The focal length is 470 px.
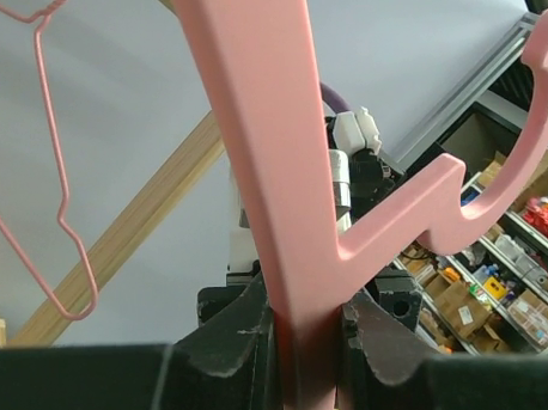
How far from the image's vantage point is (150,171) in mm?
678

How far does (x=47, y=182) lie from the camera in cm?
63.1

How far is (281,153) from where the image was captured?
8.3cm

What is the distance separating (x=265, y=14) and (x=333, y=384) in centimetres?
9.5

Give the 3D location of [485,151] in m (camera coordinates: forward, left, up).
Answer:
(4.161, -1.960, 0.501)

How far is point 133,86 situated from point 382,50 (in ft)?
1.160

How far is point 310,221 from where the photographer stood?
0.093 meters

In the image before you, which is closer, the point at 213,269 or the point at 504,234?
the point at 213,269

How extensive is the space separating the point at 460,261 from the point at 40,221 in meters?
3.994

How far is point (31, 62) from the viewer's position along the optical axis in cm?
54.5

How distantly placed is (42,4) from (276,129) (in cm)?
53.4

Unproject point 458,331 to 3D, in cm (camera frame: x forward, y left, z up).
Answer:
(380.5, -156.7, -107.7)

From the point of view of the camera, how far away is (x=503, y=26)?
2.444 feet

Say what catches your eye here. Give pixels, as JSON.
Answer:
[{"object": "wire hanger", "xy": [58, 158]}]

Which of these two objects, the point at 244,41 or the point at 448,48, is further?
the point at 448,48

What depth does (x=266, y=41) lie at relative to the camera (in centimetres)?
7.2

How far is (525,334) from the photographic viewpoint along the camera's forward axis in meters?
3.581

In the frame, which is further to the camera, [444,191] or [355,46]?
[355,46]
